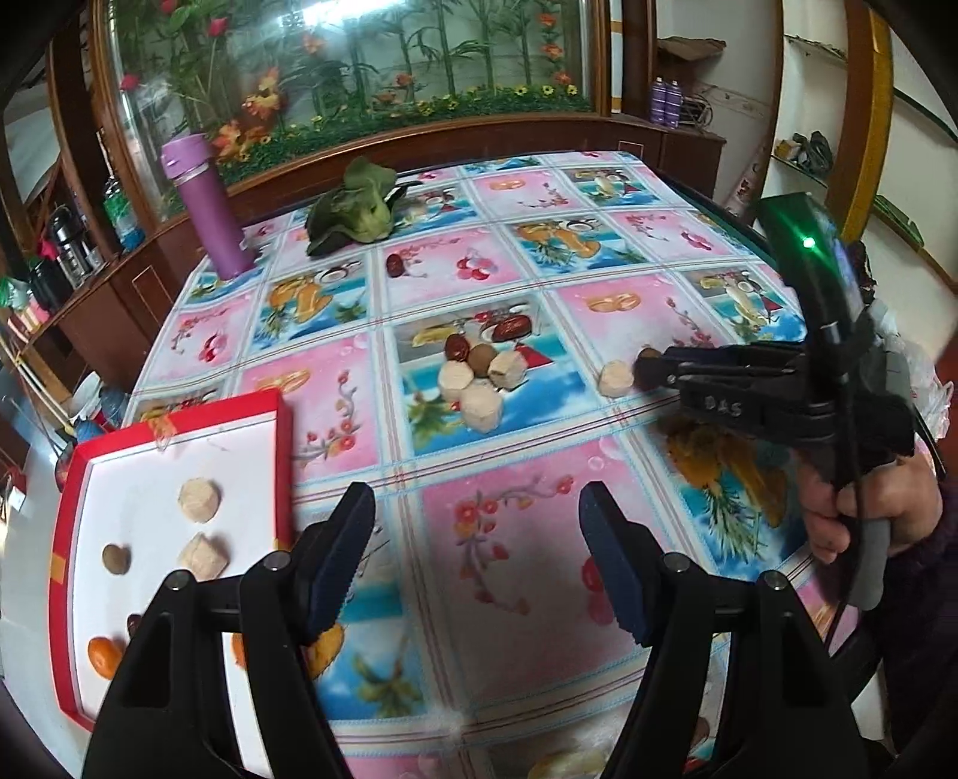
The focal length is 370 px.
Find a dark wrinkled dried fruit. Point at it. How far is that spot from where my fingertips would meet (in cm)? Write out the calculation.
Where the fingertips would meet: pixel (474, 491), depth ≈ 13.1 cm
Dark wrinkled dried fruit: pixel (514, 328), depth ≈ 26.9 cm
Ahead = object depth - fingertip depth = 26.9 - 13.1 = 13.8 cm
Right of the fingertips ≈ 2.9 cm
Down from the fingertips ≈ -8.4 cm
Straight-line distance = √(ahead² + right² + down²) = √(13.8² + 2.9² + (-8.4)²) = 16.4 cm
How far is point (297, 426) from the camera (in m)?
0.243
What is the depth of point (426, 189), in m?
0.482
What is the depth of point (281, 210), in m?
0.540
